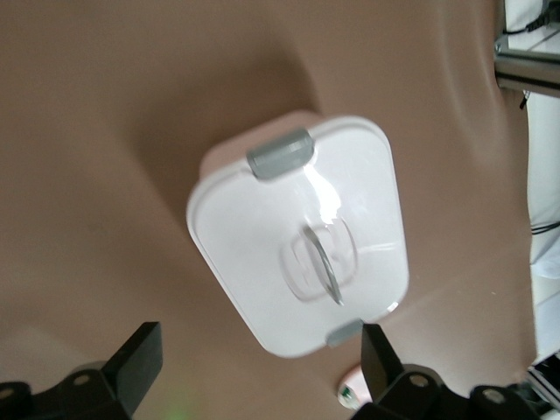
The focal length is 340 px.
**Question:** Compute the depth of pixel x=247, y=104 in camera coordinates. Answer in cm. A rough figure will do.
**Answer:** The camera is 45 cm from pixel x=247, y=104.

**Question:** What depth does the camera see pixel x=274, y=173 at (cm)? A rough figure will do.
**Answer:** It's roughly 34 cm from the lens.

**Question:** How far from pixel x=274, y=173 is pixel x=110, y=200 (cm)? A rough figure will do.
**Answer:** They're about 26 cm apart.

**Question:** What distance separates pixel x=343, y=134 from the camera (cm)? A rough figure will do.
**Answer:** 34 cm from the camera.

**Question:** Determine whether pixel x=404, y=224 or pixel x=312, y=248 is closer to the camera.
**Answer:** That would be pixel x=312, y=248.

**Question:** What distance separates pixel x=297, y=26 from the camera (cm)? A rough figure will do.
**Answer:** It's about 42 cm away.

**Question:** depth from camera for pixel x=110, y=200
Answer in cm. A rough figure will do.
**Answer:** It's roughly 46 cm from the lens.

